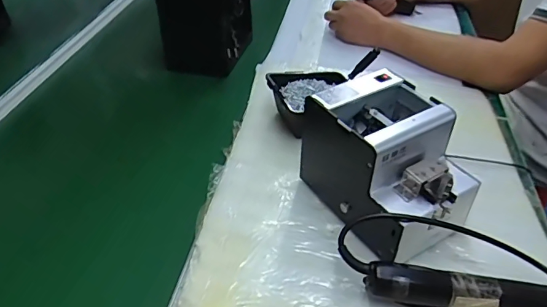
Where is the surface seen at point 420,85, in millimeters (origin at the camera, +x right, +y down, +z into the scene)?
(272, -127, 849)

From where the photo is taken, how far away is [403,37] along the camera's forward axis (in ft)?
2.951

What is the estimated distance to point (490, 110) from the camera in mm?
771

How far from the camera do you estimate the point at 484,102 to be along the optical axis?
792 millimetres

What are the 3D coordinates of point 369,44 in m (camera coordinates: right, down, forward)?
(0.202, -0.229, 0.960)

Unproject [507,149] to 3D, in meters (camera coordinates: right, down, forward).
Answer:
(0.351, -0.006, 0.687)

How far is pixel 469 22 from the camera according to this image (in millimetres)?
1142

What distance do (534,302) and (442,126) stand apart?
20.3 centimetres

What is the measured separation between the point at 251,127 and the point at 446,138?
0.984 feet

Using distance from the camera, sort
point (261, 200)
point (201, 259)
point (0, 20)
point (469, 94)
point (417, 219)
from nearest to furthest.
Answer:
point (417, 219)
point (201, 259)
point (261, 200)
point (469, 94)
point (0, 20)

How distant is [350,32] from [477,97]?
0.961 ft

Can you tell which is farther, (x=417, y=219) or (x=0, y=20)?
(x=0, y=20)

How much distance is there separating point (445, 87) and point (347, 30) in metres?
0.243

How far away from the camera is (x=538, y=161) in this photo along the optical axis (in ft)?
3.188

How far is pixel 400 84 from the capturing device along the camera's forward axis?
1.853ft

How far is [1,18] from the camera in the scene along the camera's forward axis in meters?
1.146

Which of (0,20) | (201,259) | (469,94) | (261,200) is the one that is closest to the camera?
(201,259)

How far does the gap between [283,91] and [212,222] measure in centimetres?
25.0

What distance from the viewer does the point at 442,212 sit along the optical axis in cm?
50.2

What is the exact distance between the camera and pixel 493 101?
2.617ft

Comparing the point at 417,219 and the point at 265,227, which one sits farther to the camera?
the point at 265,227

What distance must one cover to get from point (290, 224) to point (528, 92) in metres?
0.626
